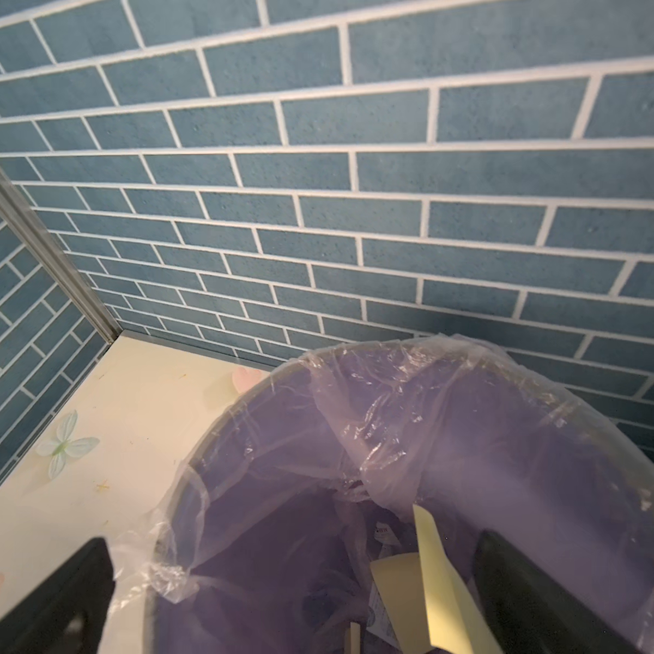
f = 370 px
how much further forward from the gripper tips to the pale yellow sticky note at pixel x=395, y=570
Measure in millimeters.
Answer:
Ignoring sideways offset, the pale yellow sticky note at pixel x=395, y=570 is ahead of the fingertips along the approach axis by 153 mm.
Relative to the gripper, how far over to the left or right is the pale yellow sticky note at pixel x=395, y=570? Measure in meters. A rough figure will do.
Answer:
Relative to the jaws, the side-to-side position of the pale yellow sticky note at pixel x=395, y=570 is 0.10 m right.
